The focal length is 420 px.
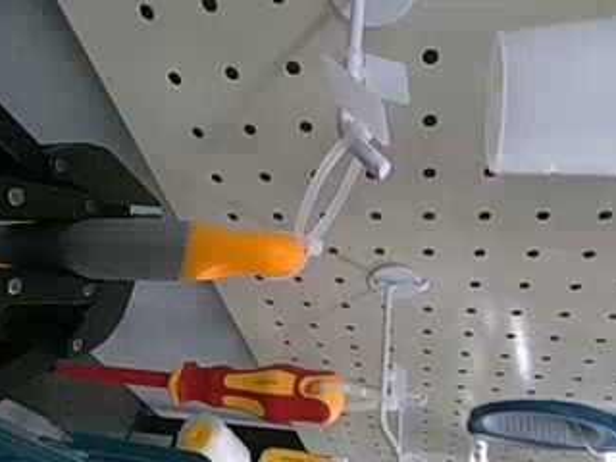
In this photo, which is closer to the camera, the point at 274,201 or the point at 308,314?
the point at 274,201

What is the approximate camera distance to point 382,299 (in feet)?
0.939

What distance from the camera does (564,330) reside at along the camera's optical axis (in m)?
0.271

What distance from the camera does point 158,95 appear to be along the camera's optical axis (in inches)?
8.12

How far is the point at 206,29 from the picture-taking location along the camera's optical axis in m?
0.178

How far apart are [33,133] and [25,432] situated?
0.203 metres

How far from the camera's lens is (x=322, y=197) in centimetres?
23.0

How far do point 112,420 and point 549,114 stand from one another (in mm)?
688

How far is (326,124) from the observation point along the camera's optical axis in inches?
7.79

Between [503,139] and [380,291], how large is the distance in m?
0.206

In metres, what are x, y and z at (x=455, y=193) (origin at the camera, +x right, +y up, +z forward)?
(0.076, 0.019, 0.211)

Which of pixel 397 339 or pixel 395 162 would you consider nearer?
pixel 395 162

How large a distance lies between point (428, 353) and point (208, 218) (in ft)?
0.652

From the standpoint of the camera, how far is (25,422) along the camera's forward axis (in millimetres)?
288

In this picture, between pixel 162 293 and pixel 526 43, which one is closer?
pixel 526 43

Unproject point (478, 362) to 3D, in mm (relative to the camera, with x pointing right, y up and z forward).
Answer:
(134, -104, 320)

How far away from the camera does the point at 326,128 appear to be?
199 mm
